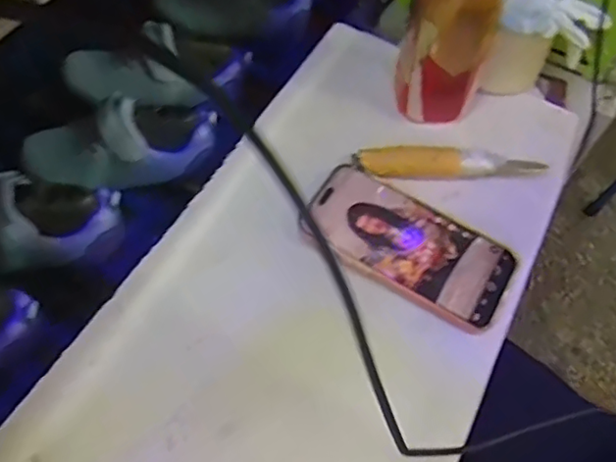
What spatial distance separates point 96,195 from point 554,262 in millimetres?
1260

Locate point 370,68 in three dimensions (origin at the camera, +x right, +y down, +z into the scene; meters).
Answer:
(0.059, -0.153, 0.571)

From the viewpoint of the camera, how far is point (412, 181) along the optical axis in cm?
51.6

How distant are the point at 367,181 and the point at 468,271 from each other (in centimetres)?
10.8

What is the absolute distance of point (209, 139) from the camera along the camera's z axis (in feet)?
1.810

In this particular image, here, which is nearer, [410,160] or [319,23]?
[410,160]

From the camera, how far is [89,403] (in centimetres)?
40.4

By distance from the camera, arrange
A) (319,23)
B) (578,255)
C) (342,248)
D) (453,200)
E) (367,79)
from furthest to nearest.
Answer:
(578,255) → (319,23) → (367,79) → (453,200) → (342,248)

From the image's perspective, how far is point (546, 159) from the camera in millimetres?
555

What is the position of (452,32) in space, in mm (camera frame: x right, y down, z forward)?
(111, -152, 467)

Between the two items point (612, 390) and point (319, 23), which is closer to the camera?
point (319, 23)

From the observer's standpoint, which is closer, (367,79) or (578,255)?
(367,79)

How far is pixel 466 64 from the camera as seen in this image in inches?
19.14

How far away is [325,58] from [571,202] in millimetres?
1239

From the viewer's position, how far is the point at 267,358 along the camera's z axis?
1.362 ft

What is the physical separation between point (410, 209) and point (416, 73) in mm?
119

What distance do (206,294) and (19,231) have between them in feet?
0.548

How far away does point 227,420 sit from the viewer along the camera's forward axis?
0.399m

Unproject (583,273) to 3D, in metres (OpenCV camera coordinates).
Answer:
(0.677, 0.104, 1.493)

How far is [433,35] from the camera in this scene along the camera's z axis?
1.563ft

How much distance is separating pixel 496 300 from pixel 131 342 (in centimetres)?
27.0

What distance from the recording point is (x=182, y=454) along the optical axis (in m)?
0.390

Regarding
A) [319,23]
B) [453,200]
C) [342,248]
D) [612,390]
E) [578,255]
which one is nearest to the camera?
[342,248]
